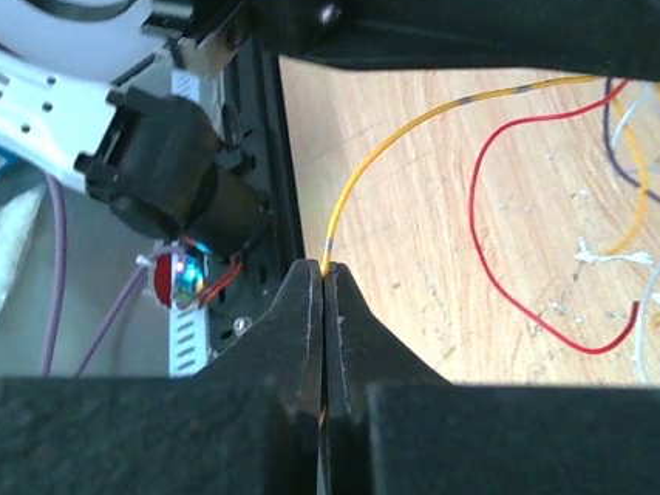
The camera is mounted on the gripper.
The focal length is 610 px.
Query: dist the point at (x=133, y=209) to the point at (x=198, y=194) in centimeters? Round it.
Result: 5 cm
Query: Is the point at (x=133, y=209) located more distant from the camera compared to the point at (x=129, y=293)?
A. Yes
B. No
Result: B. No
Query: Which is farther from the spot the photo was taken from, the point at (x=82, y=87) or the point at (x=370, y=56)?
A. the point at (x=370, y=56)
B. the point at (x=82, y=87)
Result: B. the point at (x=82, y=87)
Query: Does the point at (x=198, y=194) lie beyond 20 cm of the camera?
A. No
B. Yes
Result: B. Yes
Query: Measure the point at (x=79, y=350) to the point at (x=129, y=293), straight line.
A. 15 cm
B. 7 cm
Result: B. 7 cm
Query: So how far away from us is the point at (x=79, y=350) in this picture?
A. 28 cm
B. 56 cm
Result: B. 56 cm
